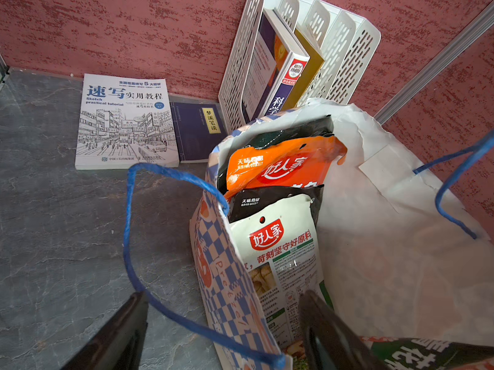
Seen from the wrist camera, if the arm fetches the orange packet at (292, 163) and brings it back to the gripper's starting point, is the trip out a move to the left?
No.

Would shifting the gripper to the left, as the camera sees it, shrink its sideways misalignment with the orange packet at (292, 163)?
No.

